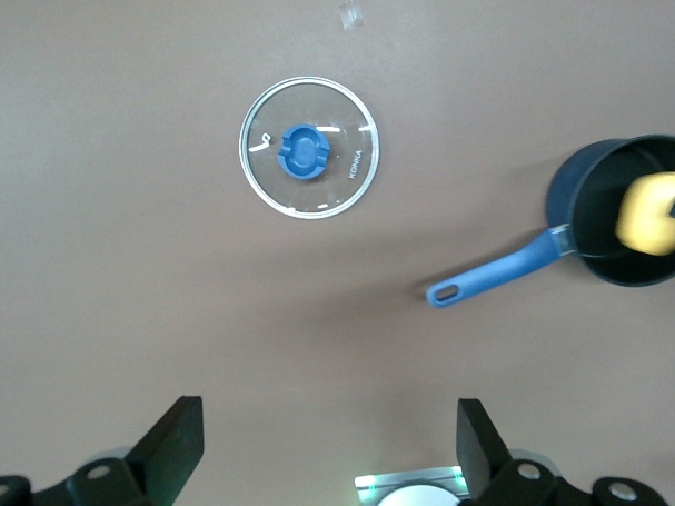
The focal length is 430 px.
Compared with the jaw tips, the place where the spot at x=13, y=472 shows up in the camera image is lower.
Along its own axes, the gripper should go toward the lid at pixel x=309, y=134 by 46 millimetres left and 156 millimetres up.
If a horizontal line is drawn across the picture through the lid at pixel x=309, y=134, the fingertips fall below it.
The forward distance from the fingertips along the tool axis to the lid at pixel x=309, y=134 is 331 millimetres.
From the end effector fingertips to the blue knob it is 368 millimetres.
